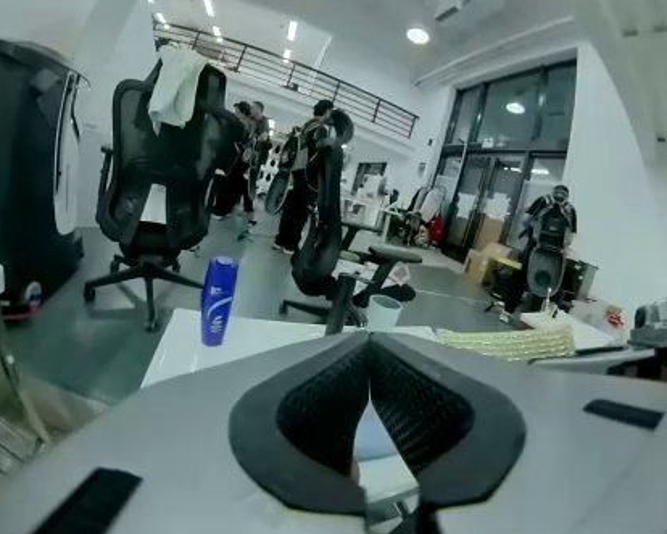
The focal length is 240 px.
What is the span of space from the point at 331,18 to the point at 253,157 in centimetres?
401.0

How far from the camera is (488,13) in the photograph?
2310 mm

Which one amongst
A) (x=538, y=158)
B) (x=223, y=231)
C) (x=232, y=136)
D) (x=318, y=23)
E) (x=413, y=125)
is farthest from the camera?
(x=413, y=125)

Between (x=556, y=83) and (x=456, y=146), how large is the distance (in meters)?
2.468

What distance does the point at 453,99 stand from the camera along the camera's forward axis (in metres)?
4.538

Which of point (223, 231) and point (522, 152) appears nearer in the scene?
point (223, 231)

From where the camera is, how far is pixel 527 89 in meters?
2.932

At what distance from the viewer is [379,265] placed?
100.5cm

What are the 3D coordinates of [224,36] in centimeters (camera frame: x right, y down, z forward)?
(-259.4, -482.7, 366.0)

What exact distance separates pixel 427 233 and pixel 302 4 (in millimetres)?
5645

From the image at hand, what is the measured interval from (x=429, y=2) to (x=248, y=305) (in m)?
5.578

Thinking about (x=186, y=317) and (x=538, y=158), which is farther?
(x=538, y=158)

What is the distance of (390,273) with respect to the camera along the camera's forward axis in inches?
40.83

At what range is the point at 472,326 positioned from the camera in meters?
2.072

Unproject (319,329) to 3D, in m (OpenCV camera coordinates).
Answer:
(-0.035, 0.158, 0.618)

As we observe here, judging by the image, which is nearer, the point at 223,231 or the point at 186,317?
the point at 186,317

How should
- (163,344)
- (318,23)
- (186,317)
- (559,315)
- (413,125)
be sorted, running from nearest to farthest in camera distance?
(163,344)
(186,317)
(559,315)
(318,23)
(413,125)

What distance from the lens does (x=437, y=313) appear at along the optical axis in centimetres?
219.1

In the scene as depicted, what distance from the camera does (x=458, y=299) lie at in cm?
262.7

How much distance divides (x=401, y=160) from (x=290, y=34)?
162.19 inches

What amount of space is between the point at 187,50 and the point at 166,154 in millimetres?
399

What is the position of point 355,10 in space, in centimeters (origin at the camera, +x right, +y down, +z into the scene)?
(28.9, -516.3, 325.3)

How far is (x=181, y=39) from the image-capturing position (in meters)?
3.339
